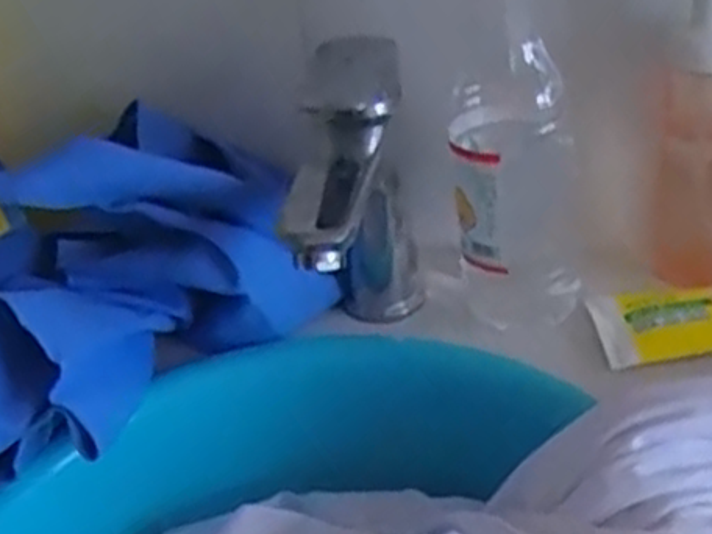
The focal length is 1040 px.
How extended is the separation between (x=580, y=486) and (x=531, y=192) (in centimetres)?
19.4

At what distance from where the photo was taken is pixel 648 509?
1.408ft

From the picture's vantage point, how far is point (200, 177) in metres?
0.52

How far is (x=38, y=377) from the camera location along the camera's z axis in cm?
48.9

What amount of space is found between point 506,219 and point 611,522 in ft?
0.69

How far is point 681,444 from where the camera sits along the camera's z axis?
442 millimetres

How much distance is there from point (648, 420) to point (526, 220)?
174 millimetres

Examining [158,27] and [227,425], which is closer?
[227,425]

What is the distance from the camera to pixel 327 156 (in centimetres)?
52.0

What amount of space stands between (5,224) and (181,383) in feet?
0.43

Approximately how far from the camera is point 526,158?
575mm

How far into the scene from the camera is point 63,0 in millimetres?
878

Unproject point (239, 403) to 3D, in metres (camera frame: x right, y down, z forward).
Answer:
(-0.064, 0.075, 0.571)

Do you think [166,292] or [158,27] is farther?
[158,27]

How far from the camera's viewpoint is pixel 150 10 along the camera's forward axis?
95.4 cm

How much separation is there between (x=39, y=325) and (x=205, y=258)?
0.307 ft

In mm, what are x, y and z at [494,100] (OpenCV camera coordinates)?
(75, -90, 562)

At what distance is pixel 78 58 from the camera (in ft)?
3.13

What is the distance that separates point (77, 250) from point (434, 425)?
0.22 meters

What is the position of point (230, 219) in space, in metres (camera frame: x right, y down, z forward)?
(-0.065, -0.025, 0.544)

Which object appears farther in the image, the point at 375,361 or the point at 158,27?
the point at 158,27
